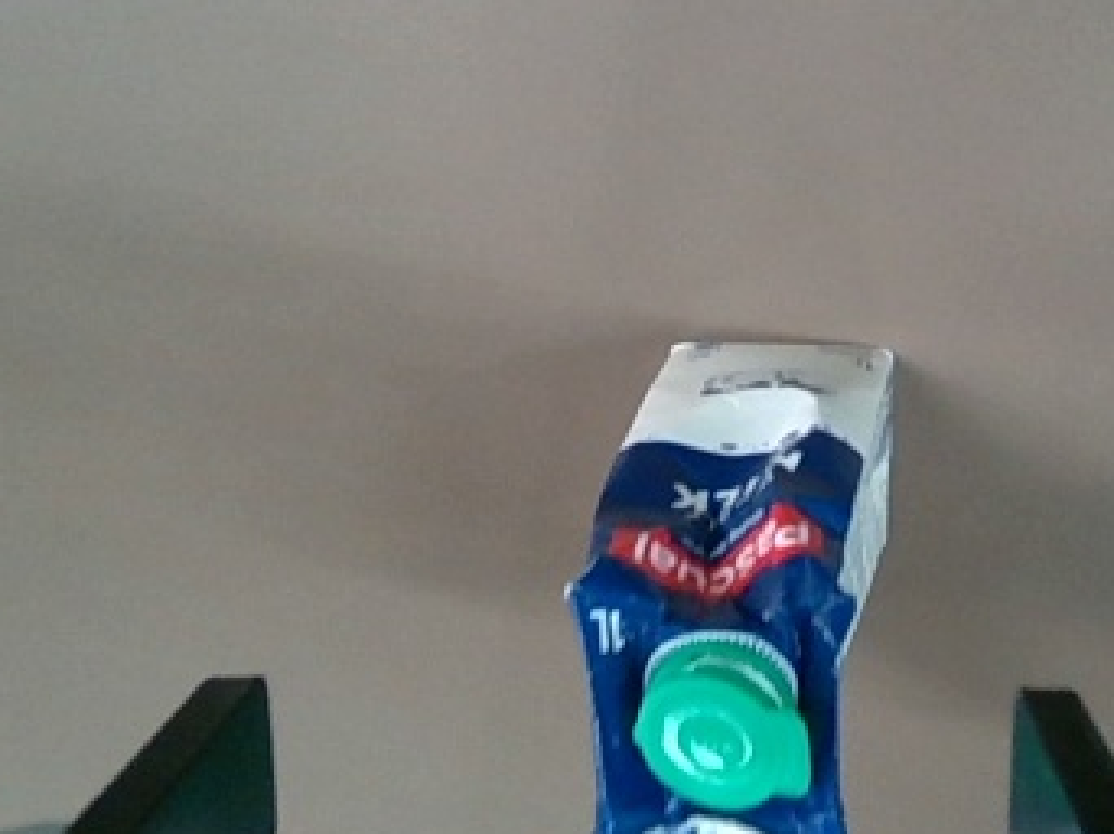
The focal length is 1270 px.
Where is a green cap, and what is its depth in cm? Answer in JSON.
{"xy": [718, 728], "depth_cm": 24.0}
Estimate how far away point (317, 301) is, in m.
0.442
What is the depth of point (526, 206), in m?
0.426
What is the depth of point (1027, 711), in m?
0.143
